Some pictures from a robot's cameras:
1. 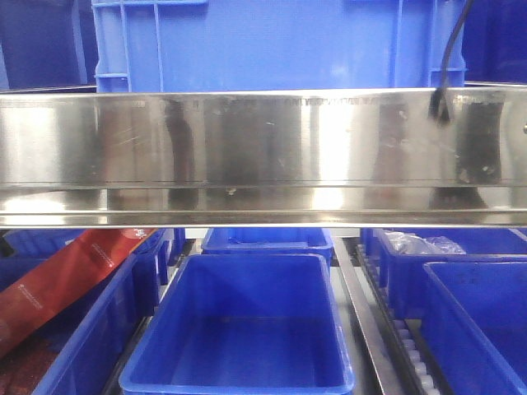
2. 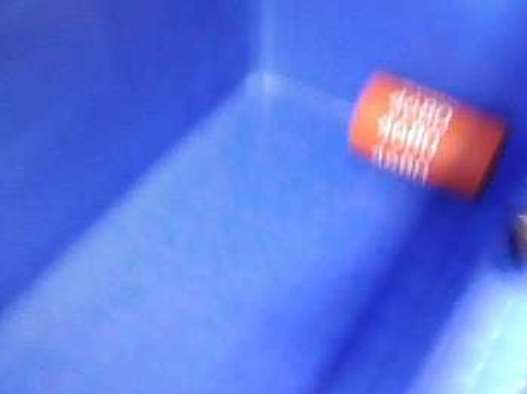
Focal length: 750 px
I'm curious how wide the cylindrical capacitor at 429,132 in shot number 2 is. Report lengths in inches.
Measured across, the cylindrical capacitor at 429,132 in shot number 2 comes to 1.9 in.
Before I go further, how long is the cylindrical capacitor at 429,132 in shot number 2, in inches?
In the real world, the longest dimension of the cylindrical capacitor at 429,132 in shot number 2 is about 3.3 in.
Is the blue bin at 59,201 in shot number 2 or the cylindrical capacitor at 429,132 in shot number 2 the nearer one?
Measured from the camera, the closer of the blue bin at 59,201 in shot number 2 and the cylindrical capacitor at 429,132 in shot number 2 is the blue bin.
